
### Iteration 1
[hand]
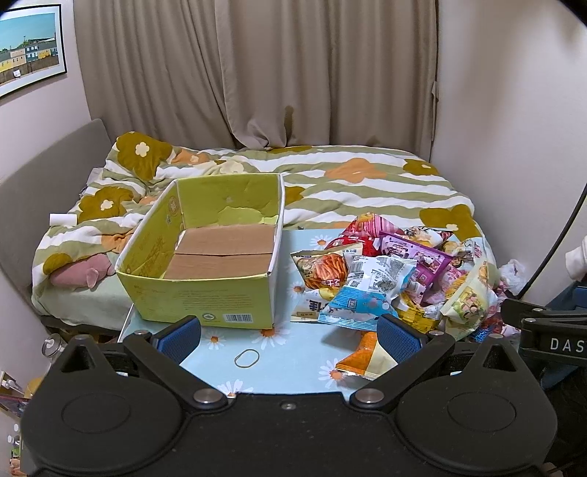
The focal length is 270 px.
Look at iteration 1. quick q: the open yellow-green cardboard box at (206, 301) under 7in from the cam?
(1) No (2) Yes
1
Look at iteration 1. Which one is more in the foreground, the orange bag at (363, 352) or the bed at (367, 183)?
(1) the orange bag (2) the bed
1

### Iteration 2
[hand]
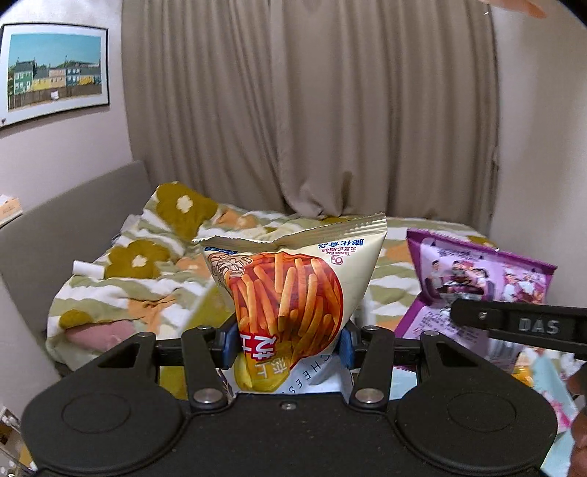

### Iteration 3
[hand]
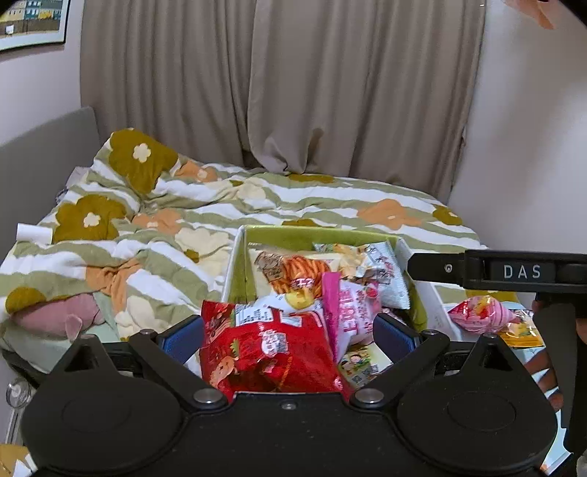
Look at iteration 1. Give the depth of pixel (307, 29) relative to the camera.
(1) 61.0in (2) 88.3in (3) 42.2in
3
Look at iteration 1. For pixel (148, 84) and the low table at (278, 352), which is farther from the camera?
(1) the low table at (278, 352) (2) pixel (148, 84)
2
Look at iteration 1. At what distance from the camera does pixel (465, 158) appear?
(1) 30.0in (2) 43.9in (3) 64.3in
2
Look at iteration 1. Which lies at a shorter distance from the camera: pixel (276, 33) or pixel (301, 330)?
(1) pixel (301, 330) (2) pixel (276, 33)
1
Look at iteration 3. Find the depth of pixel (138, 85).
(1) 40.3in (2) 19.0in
1
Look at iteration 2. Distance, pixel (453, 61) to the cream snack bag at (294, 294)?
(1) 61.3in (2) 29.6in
1
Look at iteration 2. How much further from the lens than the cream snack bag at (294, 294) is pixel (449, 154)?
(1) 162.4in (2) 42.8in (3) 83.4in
2
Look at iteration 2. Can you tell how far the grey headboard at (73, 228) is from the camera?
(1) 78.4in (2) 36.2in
2
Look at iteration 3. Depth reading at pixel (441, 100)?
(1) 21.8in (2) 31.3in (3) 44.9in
3
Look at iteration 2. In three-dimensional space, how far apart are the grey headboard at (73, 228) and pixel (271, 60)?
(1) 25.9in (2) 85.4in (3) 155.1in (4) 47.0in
4
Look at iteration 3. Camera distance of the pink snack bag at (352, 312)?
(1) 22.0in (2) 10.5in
2
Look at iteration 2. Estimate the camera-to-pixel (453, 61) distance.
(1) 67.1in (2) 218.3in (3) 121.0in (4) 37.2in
4
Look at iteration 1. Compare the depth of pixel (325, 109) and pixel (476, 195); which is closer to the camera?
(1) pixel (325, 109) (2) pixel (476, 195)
2
